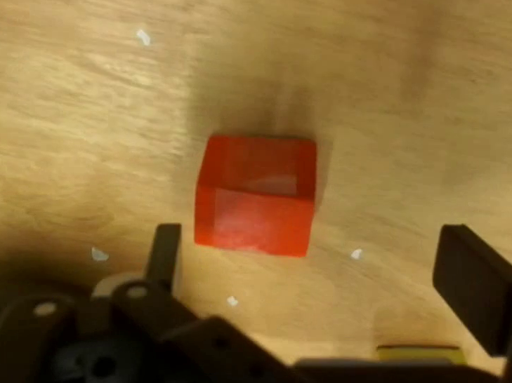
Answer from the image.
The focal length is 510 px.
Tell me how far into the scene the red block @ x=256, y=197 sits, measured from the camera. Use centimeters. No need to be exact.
Maybe 17 centimeters.
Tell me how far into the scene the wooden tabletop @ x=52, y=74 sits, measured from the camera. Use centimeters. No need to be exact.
Maybe 19 centimeters.
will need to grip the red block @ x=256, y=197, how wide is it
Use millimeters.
Best guess: 39 millimeters.
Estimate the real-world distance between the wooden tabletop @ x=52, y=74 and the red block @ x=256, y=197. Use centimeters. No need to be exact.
About 9 centimeters, straight-line.
